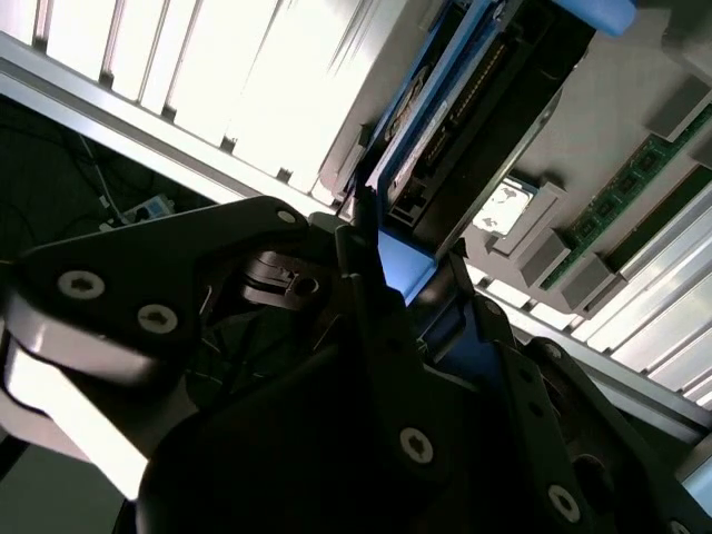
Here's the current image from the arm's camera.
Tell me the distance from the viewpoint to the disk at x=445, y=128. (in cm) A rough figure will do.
12
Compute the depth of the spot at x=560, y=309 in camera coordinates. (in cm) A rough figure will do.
31
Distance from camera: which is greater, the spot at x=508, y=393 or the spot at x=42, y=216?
spot at x=42, y=216
